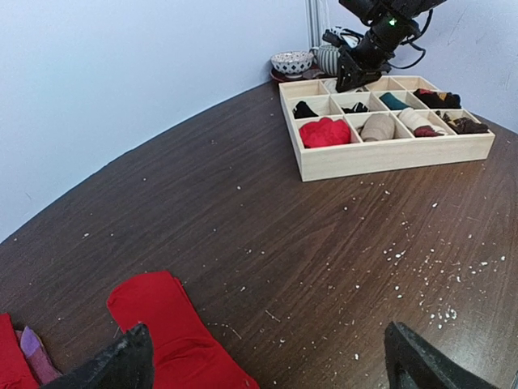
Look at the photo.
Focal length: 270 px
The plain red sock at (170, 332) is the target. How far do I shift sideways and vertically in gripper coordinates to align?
Left by 9.4 centimetres / down by 12.3 centimetres.
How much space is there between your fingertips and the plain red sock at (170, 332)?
Approximately 18.0 centimetres.
